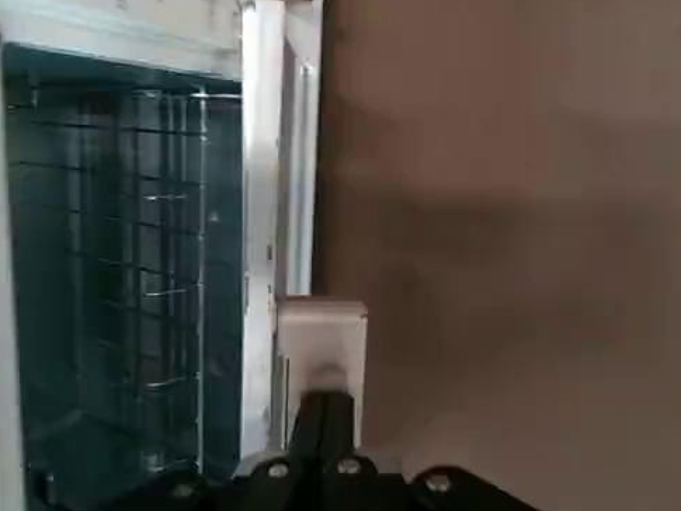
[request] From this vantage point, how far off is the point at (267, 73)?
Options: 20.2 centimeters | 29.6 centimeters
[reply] 20.2 centimeters
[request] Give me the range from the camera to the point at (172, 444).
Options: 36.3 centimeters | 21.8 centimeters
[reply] 36.3 centimeters
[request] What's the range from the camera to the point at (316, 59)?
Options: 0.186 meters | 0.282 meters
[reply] 0.282 meters
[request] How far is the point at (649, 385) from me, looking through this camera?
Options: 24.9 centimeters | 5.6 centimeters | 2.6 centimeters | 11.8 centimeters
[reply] 24.9 centimeters
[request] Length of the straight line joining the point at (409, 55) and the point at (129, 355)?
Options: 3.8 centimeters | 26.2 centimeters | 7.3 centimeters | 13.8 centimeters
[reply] 26.2 centimeters
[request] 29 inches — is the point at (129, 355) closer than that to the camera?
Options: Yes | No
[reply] Yes
